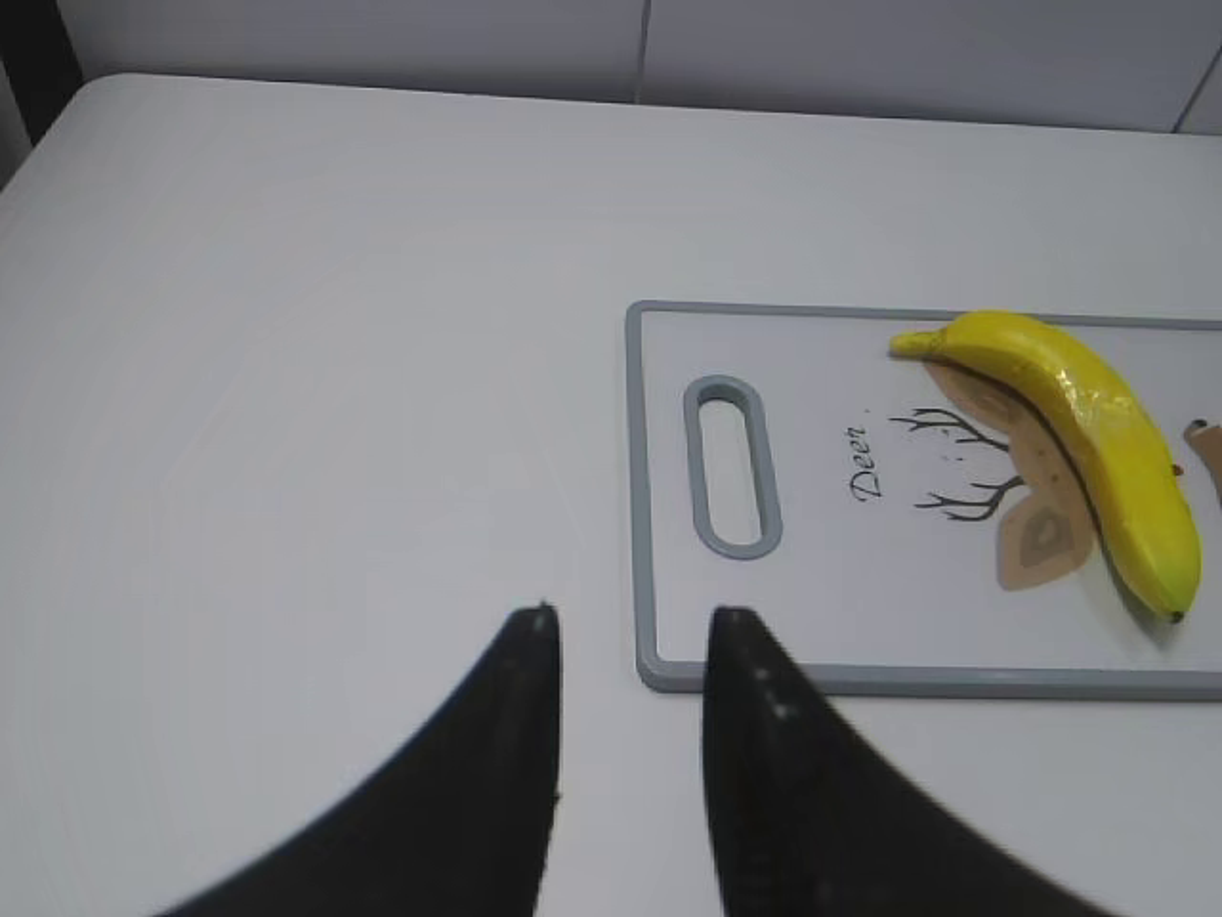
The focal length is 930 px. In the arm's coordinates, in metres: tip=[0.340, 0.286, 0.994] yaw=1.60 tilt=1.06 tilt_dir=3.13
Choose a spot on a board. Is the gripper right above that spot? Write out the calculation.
Board: at (659, 575)
Spot straight below the gripper: below the image
Gap right in the image: about 0.033 m
Gap up in the image: about 0.163 m
Image right, in the arm's axes = (cos(yaw), sin(yaw)) = (cos(1.60), sin(1.60)) = (-0.029, 1.000)
Image up, in the arm's axes = (-sin(yaw), cos(yaw)) = (-1.000, -0.029)
Move = gap right * image right + gap up * image up = 0.033 * (-0.029, 1.000) + 0.163 * (-1.000, -0.029) = (-0.164, 0.028) m
Goal = tip + move = (0.340, 0.286) + (-0.164, 0.028) = (0.176, 0.314) m
Length of the move = sqrt((-0.164)^2 + 0.028^2) = 0.166 m
Lined up (within 0.02 m)? 0.166 >= 0.02, so no
